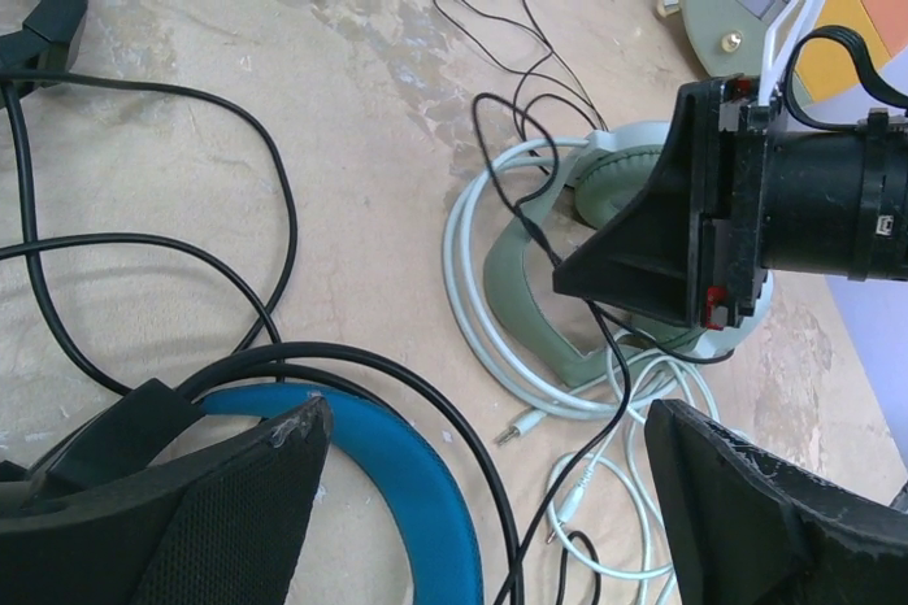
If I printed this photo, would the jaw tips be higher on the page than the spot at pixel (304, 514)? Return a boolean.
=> true
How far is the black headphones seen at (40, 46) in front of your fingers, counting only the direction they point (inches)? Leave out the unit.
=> 4.9
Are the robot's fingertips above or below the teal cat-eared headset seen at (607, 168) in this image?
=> below
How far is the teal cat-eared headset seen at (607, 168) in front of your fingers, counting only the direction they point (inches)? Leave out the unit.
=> 9.7
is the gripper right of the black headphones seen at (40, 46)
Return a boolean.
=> true
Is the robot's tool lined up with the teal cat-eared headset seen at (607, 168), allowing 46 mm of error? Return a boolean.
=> false
